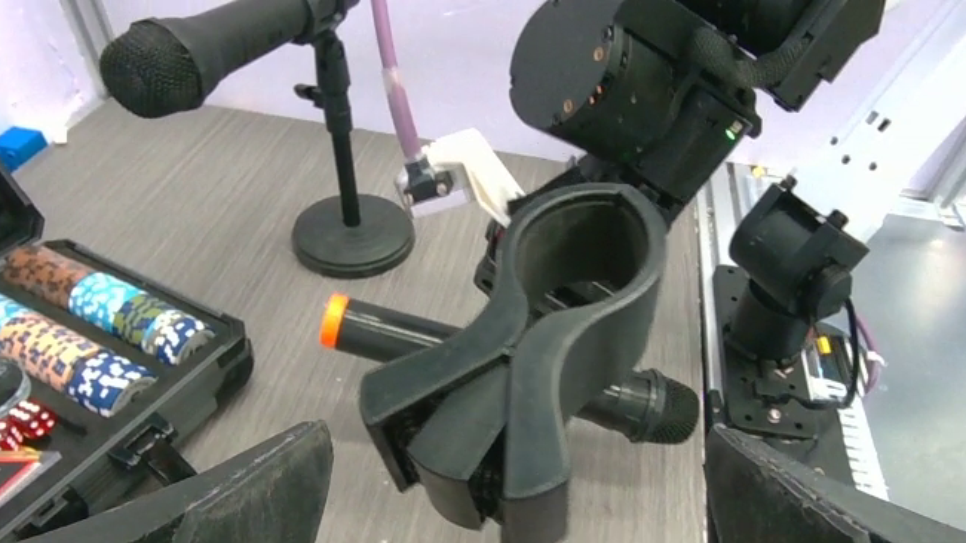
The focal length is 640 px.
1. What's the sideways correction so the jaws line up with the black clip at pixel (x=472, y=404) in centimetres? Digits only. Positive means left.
+0.9
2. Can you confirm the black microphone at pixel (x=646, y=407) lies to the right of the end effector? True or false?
True.
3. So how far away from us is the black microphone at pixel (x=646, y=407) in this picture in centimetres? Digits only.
40.9
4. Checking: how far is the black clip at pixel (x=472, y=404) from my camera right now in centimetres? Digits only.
14.5
